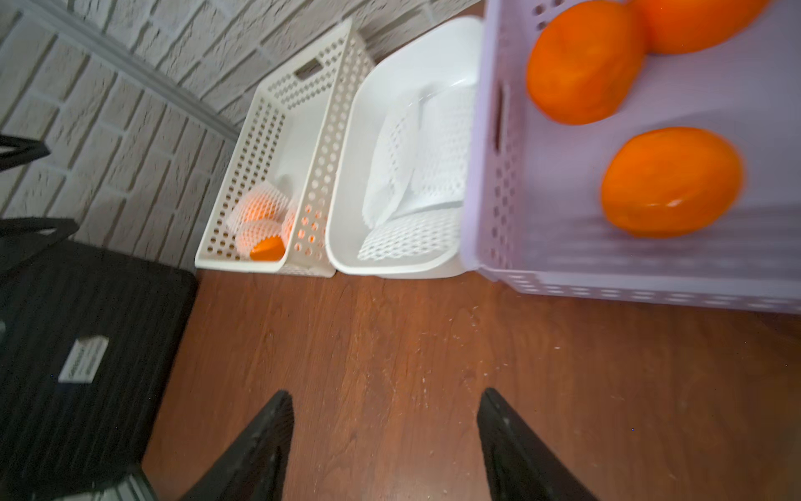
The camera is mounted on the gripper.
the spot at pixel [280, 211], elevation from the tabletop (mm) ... 17
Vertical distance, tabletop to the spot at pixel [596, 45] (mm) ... 62
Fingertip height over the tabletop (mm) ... 152
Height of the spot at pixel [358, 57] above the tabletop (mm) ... 43
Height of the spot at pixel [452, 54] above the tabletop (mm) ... 36
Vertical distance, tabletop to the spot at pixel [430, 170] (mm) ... 28
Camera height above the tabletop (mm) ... 239
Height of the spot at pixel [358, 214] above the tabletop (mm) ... 32
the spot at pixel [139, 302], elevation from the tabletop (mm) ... 89
